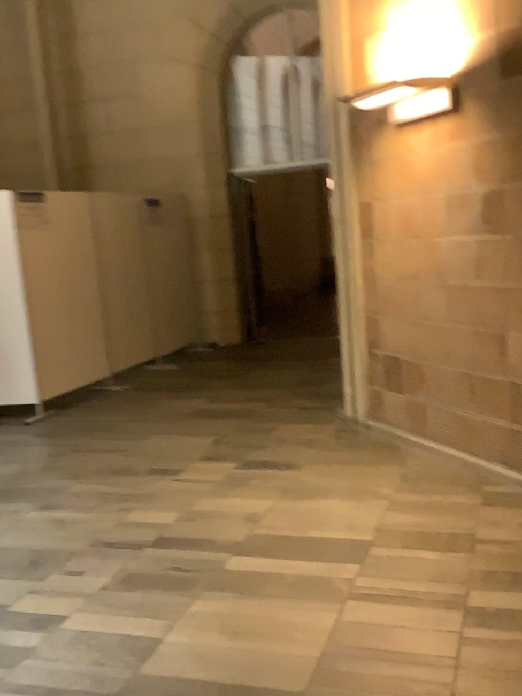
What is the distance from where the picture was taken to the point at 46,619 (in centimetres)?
332

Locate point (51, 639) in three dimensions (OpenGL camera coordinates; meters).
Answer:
(-0.79, -1.10, -3.15)

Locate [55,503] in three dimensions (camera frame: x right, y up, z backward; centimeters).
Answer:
(-115, -87, -471)

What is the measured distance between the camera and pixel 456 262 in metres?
4.79

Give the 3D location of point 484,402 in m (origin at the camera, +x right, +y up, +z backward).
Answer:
(1.23, -0.30, -4.73)

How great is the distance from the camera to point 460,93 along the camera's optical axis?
457cm

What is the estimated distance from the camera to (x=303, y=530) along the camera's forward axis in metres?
4.11

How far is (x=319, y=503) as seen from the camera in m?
4.49

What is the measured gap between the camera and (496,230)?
4.47 metres

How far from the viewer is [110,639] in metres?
3.13

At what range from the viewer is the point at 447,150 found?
4.71 metres

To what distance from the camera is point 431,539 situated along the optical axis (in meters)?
3.92

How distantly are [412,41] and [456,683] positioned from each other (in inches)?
135
